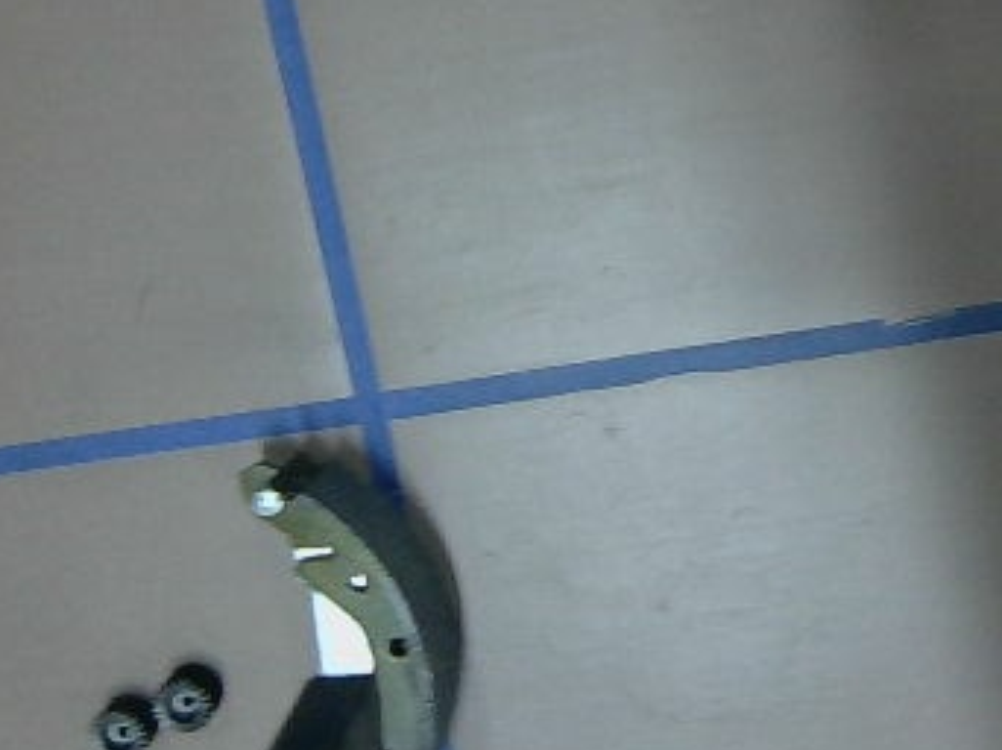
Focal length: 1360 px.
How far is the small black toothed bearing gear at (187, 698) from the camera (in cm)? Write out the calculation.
Physical span: about 2.4 cm
Endpoints: (167, 720), (216, 670)
Span in pixels = sqrt((216 - 167)^2 + (720 - 670)^2) = 70 px
Distance from the camera = focal length * physical span / span in pixels = 1360 * 2.4 / 70 = 46.6 cm
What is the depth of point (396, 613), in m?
0.453
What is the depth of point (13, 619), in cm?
49.0
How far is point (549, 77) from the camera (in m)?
0.437
